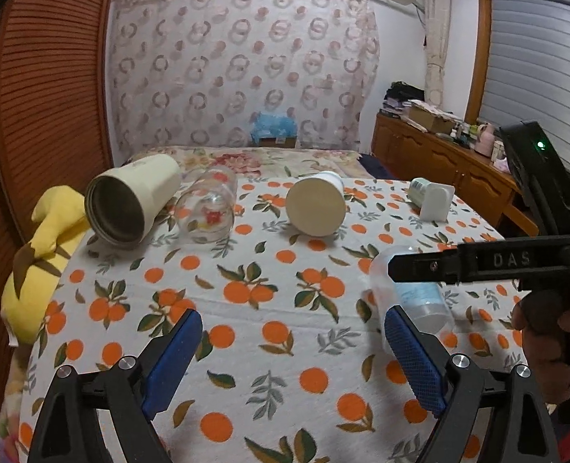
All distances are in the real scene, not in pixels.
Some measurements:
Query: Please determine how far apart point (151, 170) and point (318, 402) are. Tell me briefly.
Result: I'd say 295 mm.
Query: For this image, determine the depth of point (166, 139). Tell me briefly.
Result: Approximately 1901 mm.
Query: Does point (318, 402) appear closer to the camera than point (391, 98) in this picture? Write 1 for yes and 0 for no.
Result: 1
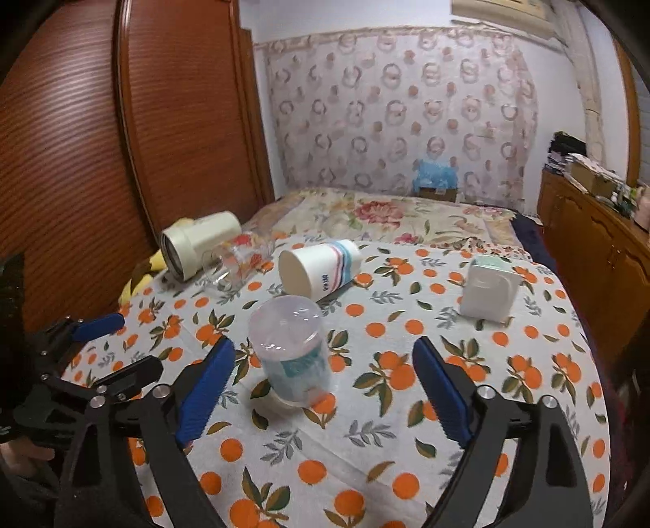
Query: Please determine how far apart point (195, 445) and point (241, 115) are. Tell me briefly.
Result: I'd say 1429 mm.
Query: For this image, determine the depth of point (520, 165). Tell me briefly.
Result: Approximately 1406 mm.
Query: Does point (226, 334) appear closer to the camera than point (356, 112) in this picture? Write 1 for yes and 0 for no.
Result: 1
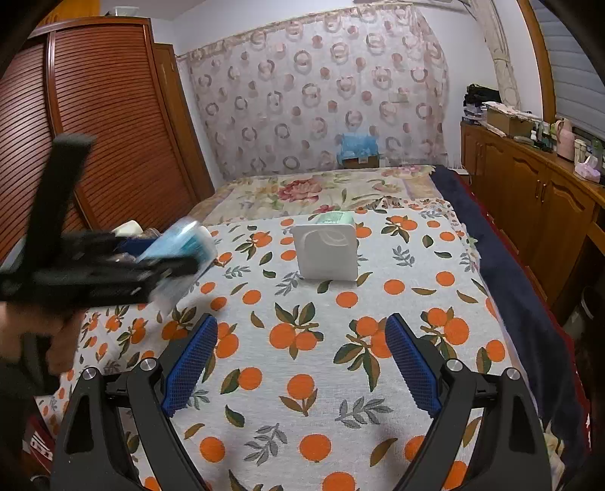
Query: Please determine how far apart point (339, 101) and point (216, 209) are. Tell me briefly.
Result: I'd say 1410 mm.
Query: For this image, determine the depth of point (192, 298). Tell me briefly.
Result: Approximately 266 mm.
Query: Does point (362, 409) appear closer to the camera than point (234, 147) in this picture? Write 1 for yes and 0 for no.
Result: 1
